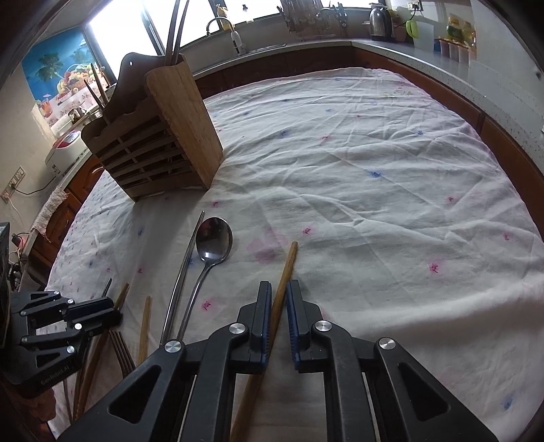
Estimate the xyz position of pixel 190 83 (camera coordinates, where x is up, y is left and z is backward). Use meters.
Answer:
(0.154, 0.088, -0.161)

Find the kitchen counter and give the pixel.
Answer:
(426, 57)

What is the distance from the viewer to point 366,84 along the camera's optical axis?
0.965 ft

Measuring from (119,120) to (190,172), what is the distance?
0.101 metres

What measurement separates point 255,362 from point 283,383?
5.3 centimetres

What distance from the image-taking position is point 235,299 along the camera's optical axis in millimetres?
133

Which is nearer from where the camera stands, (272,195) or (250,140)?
(272,195)

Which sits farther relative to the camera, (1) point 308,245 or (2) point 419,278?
(1) point 308,245

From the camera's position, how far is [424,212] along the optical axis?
5.12 inches

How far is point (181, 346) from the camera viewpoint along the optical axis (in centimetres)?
5.9

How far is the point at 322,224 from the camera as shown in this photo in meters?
0.149

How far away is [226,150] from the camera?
0.249 m

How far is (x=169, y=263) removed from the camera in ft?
0.545

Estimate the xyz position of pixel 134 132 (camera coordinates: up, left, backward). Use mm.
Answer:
(101, 142, -155)

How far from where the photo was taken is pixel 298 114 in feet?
0.872

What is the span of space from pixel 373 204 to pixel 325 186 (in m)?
0.044

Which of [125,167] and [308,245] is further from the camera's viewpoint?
[125,167]

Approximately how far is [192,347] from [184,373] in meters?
0.012
